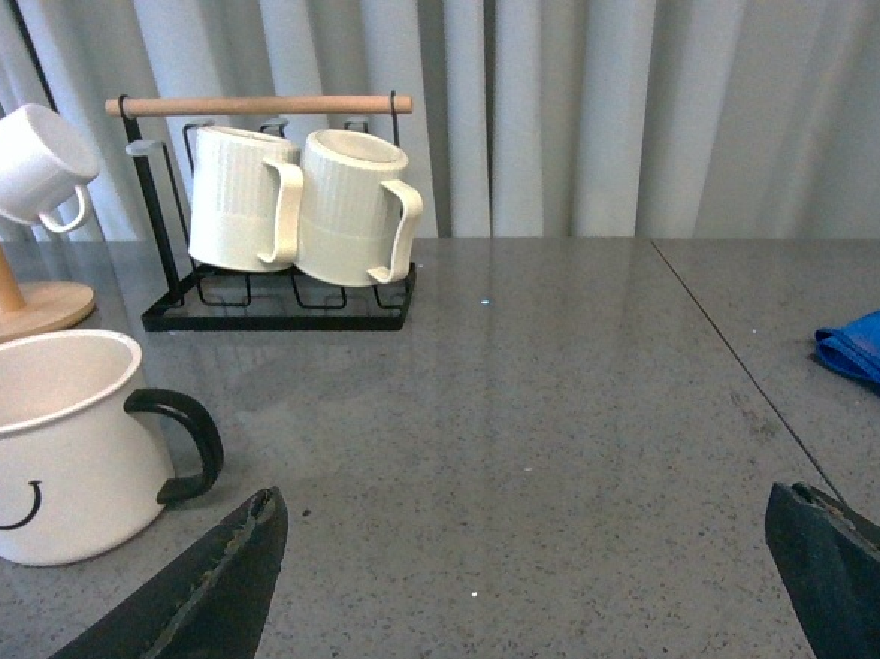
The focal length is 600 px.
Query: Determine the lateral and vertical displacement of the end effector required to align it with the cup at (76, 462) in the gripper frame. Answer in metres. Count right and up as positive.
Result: -0.180, -0.100
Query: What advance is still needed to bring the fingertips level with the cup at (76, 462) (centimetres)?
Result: 13.0
